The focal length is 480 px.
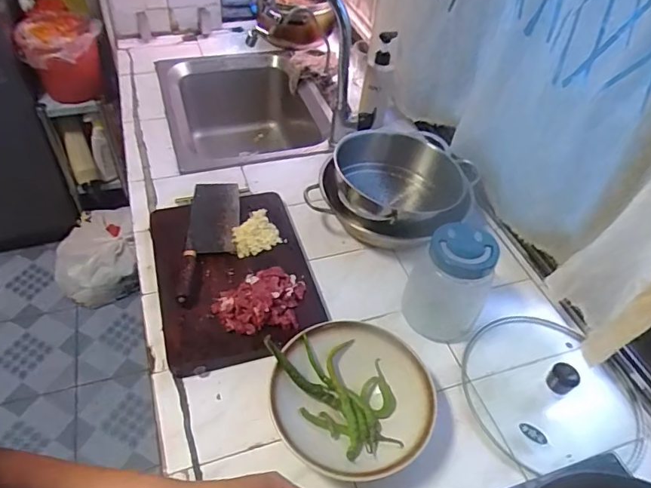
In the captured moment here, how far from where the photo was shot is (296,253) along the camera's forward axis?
2.820 feet

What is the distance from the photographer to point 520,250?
91.0 centimetres

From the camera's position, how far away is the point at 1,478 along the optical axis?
36.7 cm

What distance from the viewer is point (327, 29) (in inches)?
54.43

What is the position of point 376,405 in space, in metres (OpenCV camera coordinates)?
(0.072, 0.229, 0.689)

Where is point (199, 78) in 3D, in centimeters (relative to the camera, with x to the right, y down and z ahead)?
(-34.7, -45.4, 131.8)

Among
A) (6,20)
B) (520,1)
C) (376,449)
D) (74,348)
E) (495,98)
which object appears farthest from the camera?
(74,348)

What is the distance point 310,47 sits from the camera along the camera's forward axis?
131.5cm

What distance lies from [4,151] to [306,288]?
118.7cm

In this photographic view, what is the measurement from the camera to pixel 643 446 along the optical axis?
68.5 centimetres

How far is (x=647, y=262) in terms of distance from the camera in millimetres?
662

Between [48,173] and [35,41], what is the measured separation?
0.42 metres

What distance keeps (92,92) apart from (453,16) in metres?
0.99

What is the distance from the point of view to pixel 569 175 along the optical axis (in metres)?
0.77

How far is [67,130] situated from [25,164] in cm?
20.8

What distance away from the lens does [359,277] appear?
2.843ft

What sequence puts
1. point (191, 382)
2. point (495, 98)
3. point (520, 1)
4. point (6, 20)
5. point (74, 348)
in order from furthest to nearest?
point (74, 348), point (6, 20), point (495, 98), point (520, 1), point (191, 382)

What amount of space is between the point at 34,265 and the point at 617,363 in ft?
5.58

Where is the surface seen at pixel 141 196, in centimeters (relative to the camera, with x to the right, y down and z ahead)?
(-36.6, -9.4, 95.3)

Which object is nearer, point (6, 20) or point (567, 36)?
point (567, 36)

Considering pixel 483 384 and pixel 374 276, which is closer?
pixel 483 384

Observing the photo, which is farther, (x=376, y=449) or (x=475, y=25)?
(x=475, y=25)

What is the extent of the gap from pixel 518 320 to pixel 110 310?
123.6 cm
